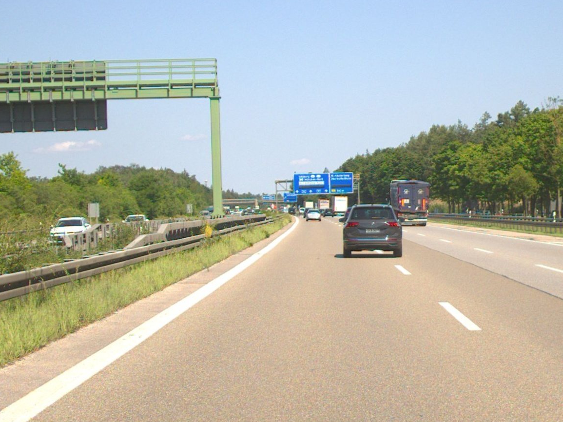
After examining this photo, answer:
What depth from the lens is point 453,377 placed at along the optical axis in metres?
15.6

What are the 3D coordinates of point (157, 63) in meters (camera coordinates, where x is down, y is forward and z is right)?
(-6.96, 79.44, -5.88)

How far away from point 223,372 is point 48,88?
64.7m

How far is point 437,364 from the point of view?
55.9 feet

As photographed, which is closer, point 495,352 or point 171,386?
point 171,386

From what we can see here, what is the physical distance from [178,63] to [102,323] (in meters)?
58.6

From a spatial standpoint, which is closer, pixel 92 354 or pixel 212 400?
pixel 212 400

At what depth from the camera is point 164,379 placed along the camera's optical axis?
15.4m

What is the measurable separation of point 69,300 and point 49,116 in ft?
193

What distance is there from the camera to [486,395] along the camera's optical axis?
46.2 ft

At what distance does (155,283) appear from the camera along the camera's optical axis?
1180 inches

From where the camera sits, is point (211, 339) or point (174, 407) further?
point (211, 339)

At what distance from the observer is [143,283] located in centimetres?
2894

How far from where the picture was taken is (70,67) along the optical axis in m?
80.5

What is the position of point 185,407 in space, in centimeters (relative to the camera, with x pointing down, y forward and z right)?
(156, 1341, -76)

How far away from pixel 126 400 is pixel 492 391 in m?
3.19

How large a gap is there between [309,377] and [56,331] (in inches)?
157

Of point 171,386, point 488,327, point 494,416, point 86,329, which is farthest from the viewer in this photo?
point 488,327

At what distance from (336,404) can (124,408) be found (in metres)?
1.69

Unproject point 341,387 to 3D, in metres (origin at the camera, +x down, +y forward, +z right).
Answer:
(1.56, 14.80, 0.53)

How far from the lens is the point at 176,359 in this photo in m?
17.5

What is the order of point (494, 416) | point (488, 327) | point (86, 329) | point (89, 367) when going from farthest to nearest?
point (488, 327)
point (86, 329)
point (89, 367)
point (494, 416)

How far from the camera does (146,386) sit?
48.5ft
